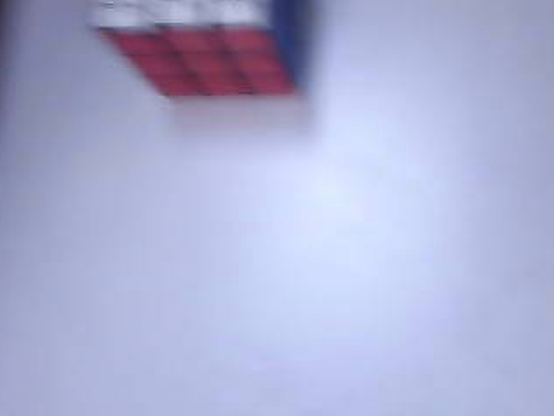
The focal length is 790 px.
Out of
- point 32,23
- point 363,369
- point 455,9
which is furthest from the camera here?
point 32,23

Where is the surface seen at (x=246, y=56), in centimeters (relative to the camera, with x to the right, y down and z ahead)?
(-1.1, -5.5, 28.7)

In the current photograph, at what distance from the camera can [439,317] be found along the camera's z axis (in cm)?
28.3

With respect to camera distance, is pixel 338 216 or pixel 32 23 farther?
pixel 32 23

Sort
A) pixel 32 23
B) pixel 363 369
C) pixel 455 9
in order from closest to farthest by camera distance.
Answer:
1. pixel 363 369
2. pixel 455 9
3. pixel 32 23

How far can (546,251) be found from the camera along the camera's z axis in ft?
0.92

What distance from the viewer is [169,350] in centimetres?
30.4

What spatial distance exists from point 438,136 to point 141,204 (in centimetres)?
12.1

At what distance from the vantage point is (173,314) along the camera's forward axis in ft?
1.01

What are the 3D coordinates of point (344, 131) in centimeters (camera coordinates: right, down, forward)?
(2.6, -3.0, 31.0)

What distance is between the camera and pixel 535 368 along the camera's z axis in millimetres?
270

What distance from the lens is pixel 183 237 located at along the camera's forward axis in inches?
12.37

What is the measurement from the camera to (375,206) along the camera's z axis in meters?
0.30

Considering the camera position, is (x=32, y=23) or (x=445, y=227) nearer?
(x=445, y=227)

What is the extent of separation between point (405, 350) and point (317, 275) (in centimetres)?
4.3

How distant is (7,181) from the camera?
1.110ft

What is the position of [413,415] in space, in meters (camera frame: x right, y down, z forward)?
(0.048, 0.073, 0.276)

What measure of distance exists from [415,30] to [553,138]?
70 millimetres

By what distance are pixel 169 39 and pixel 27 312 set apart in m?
0.12

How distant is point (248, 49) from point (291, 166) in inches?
2.04

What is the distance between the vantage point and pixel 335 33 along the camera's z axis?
322 mm

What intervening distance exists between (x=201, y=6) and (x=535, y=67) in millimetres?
129

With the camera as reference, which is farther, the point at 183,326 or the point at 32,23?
the point at 32,23
